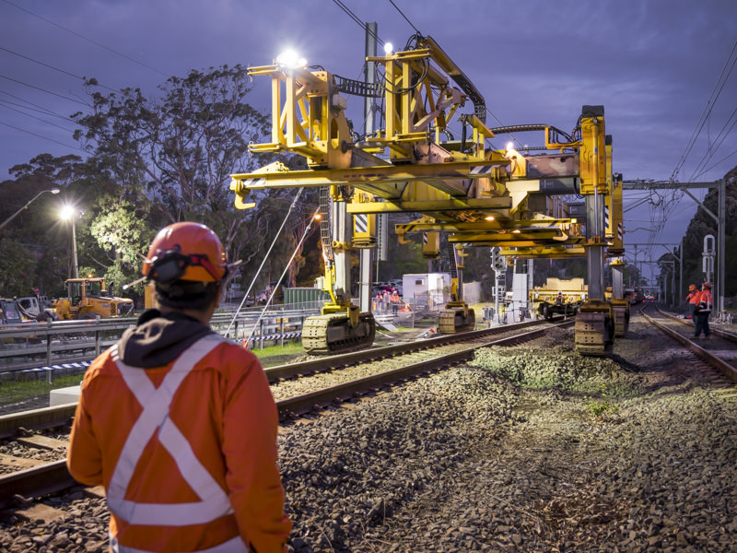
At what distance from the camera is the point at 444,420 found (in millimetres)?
7958

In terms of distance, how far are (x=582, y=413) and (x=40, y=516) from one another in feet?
24.4

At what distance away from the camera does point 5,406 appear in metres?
10.1

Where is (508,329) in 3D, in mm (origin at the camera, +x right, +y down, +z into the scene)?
(6041, 2276, 25731)

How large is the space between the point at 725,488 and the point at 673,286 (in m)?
76.6

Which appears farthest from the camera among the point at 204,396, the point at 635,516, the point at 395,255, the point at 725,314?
the point at 395,255

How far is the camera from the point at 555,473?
609 cm

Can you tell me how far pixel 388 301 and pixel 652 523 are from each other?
32.3m

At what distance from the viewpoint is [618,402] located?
32.5 feet

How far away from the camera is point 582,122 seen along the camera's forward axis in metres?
13.2

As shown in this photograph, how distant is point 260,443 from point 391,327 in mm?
23738

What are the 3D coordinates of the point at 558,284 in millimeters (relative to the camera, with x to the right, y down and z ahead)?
(10771, 442, 33873)

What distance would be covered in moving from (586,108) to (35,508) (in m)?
12.8

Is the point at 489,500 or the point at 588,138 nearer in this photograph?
the point at 489,500

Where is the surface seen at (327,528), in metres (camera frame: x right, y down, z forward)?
(-0.30, 1.84, 4.36)

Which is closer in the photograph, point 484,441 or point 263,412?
point 263,412

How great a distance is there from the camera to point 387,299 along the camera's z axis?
1528 inches

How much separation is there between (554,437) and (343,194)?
620cm

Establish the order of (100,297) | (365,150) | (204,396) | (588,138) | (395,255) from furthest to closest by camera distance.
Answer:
(395,255), (100,297), (588,138), (365,150), (204,396)

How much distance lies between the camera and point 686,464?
566 cm

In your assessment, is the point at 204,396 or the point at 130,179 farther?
the point at 130,179

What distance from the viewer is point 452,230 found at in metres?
15.8

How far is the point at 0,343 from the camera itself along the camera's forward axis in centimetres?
1592
